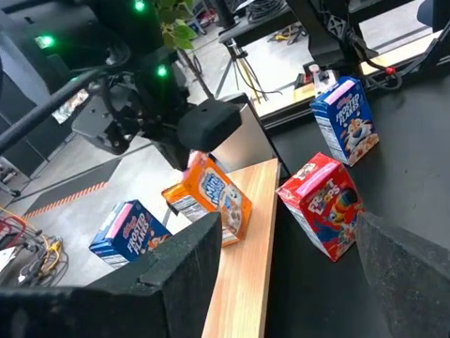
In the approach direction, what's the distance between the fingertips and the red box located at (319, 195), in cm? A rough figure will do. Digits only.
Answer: 21
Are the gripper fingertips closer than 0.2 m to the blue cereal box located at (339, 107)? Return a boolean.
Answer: False
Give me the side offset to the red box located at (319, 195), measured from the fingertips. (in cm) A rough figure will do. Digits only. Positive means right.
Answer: +5
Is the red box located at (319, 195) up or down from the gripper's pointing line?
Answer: down
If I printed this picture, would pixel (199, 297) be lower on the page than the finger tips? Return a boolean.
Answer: True
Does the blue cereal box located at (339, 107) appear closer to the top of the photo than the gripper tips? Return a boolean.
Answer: True
